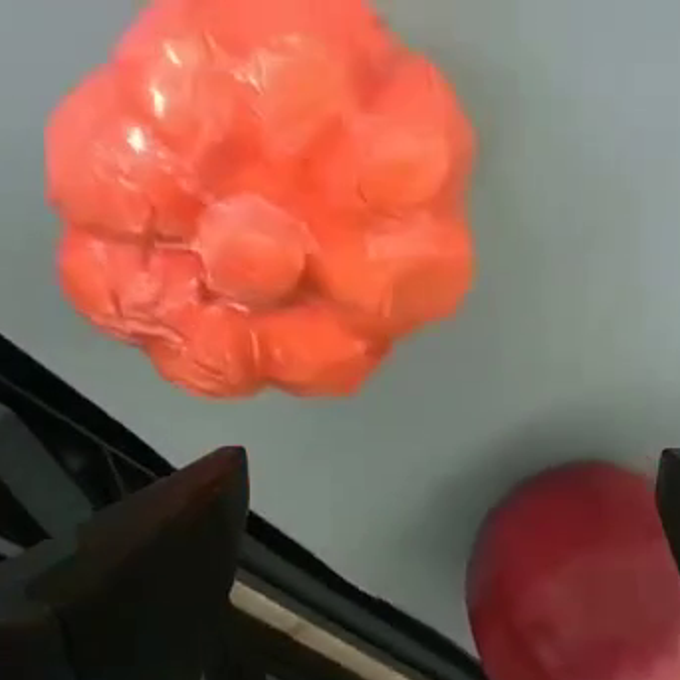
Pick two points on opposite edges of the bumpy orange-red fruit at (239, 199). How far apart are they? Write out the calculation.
Real size ~ 6.6 cm
Edge pixels: (50, 199), (464, 199)
Size in the image = 464 - 50 = 414 px
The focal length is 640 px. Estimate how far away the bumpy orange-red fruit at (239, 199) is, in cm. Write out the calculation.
Depth = focal length * real size / size in the image = 640 * 6.6 / 414 = 10.2 cm
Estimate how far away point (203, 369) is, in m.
0.111
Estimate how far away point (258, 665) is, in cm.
24.2
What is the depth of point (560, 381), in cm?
18.2
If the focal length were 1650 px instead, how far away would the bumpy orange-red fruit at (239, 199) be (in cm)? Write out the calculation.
Depth = focal length * real size / size in the image = 1650 * 6.6 / 414 = 26.3 cm
